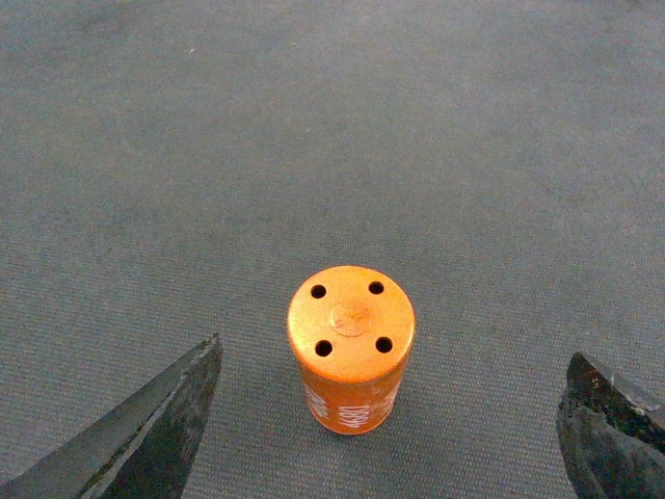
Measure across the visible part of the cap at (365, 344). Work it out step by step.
Physical span ≈ 4.2 cm
Edge pixels: (297, 364), (414, 331)
Apparent span = √((414 − 297)² + (364 − 331)²) = 122 px
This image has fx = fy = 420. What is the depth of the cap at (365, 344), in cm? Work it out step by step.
Depth = focal length × physical span / apparent span = 420 × 4.2 / 122 = 14.5 cm
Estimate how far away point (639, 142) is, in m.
0.338
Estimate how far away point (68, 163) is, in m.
0.321
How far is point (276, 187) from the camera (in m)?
0.303
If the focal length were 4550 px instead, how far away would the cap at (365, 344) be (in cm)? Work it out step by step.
Depth = focal length × physical span / apparent span = 4550 × 4.2 / 122 = 156.6 cm
